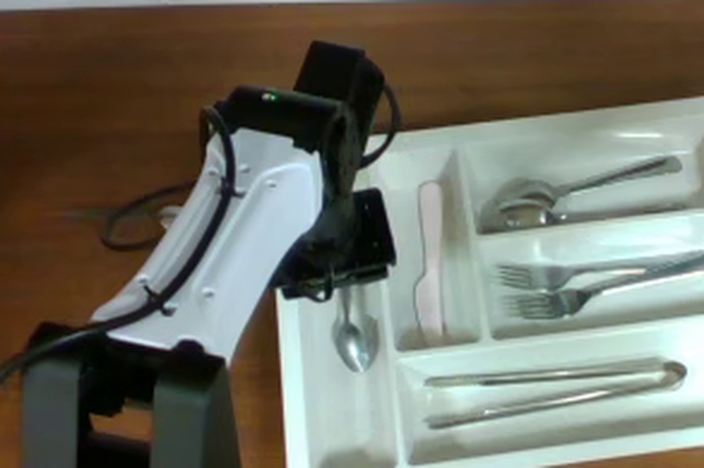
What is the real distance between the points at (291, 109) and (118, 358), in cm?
20.3
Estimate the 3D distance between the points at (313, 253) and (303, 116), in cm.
15.6
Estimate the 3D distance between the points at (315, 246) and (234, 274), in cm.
22.0
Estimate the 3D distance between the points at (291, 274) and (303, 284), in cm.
1.2
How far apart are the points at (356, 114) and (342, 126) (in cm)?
8.8
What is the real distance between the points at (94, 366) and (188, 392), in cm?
6.7
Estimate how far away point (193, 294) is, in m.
0.541
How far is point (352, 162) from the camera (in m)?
0.696
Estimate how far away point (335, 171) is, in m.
0.673
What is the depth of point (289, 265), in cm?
82.2
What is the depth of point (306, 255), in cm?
79.3
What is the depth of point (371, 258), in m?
0.826
